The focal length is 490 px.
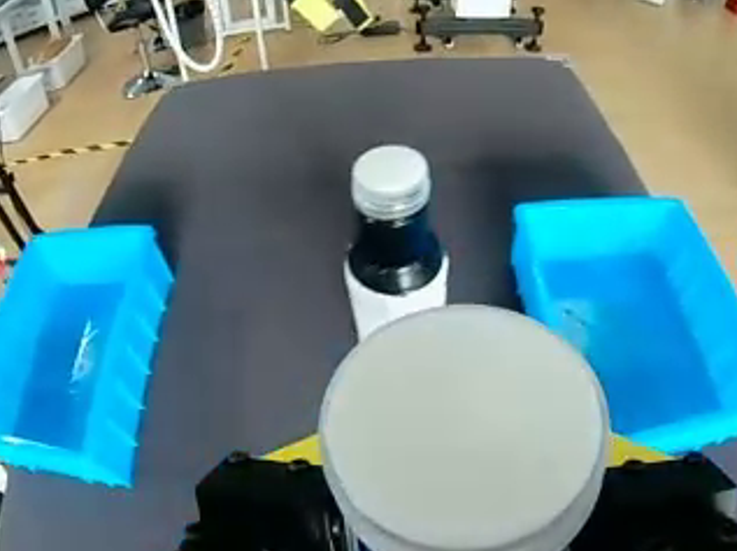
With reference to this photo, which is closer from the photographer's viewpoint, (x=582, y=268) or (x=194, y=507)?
(x=194, y=507)

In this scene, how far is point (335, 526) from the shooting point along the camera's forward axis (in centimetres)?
8.4

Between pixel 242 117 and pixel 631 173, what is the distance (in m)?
0.53

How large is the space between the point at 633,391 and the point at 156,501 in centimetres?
39.6

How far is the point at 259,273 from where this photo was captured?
18.81 inches

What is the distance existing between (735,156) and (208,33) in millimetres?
2952

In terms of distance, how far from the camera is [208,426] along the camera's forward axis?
37.6cm

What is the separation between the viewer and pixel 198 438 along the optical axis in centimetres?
37.0

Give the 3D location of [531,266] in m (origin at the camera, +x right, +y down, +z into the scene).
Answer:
(0.128, -0.007, 0.374)

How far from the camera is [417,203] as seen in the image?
25.1cm

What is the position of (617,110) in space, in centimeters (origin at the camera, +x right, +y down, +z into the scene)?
(110.3, -75.7, 193.5)

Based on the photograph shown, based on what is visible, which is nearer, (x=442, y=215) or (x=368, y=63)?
(x=442, y=215)

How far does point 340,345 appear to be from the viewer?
0.42m

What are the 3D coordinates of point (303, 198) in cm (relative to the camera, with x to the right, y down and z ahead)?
(-7.4, -8.4, 54.3)

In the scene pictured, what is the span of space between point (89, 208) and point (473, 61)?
64.93 inches

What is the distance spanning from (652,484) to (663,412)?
1.079 feet

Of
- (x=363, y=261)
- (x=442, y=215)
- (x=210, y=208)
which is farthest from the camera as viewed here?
(x=210, y=208)

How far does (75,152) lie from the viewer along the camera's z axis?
2.02 metres

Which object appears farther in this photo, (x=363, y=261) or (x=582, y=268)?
(x=582, y=268)

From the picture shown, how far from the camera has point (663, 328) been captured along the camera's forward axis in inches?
15.04

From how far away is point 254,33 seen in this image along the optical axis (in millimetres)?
2686

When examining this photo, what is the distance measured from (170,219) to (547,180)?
437mm

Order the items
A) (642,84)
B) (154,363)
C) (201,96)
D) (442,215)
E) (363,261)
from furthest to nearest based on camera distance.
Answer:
(642,84)
(201,96)
(442,215)
(154,363)
(363,261)
